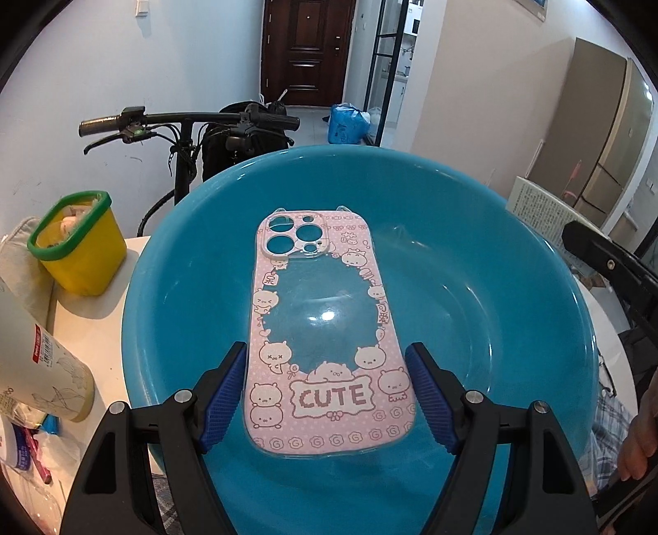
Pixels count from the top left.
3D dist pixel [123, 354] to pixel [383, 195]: 26.8 cm
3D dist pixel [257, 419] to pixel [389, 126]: 255.6 cm
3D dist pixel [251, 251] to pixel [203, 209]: 6.0 cm
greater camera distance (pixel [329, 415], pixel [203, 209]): pixel [203, 209]
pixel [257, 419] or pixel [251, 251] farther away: pixel [251, 251]
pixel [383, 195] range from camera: 26.3 cm
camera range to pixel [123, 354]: 8.5 cm
